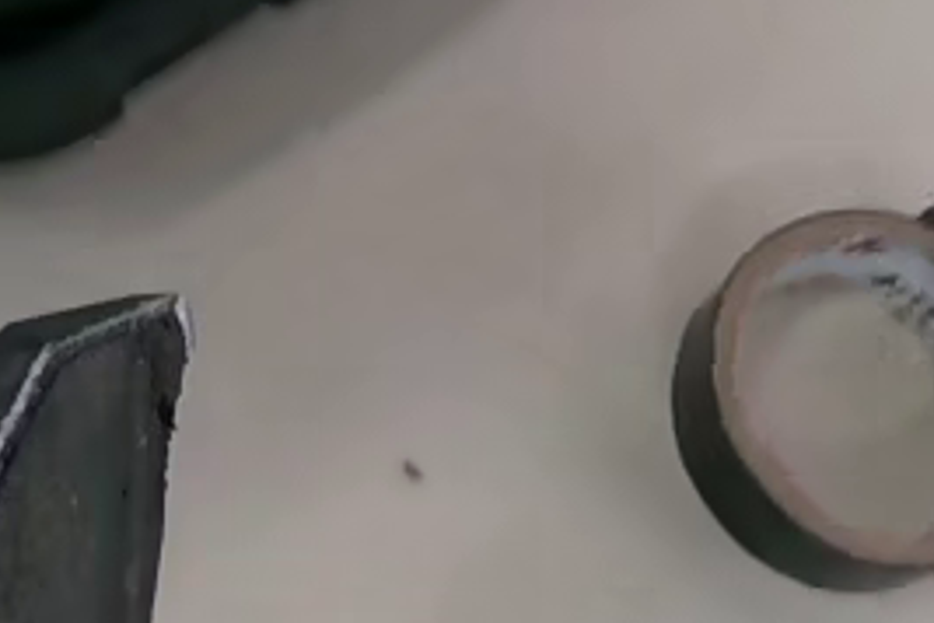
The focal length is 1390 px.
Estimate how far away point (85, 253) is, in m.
0.188
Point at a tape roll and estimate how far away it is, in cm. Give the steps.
Pixel: (911, 264)
Edge pixels: (837, 211), (881, 586)
Span in pixels = √((881 − 837)² + (586 − 211)²) = 378 px
Physical span ≈ 5.4 cm
Depth = focal length × physical span / span in pixels = 1390 × 5.4 / 378 = 19.9 cm
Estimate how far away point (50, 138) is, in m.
0.189
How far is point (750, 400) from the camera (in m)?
0.203
